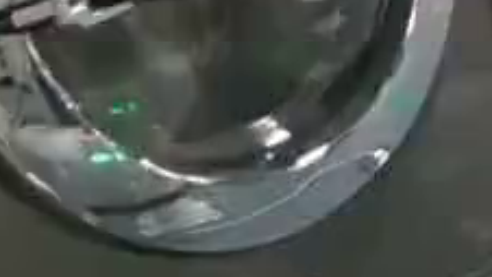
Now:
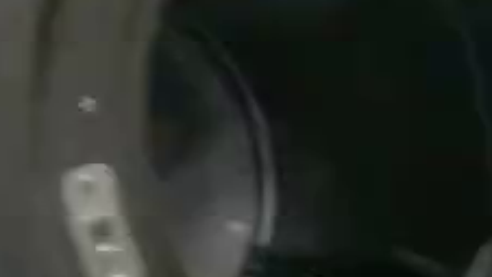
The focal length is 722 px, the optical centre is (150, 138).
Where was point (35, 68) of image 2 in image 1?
out of view
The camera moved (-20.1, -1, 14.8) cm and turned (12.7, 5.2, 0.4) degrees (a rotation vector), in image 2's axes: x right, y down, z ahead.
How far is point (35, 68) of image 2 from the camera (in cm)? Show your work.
Match in image 1: out of view, so can't triangulate
Depth ≈ 47.1 cm
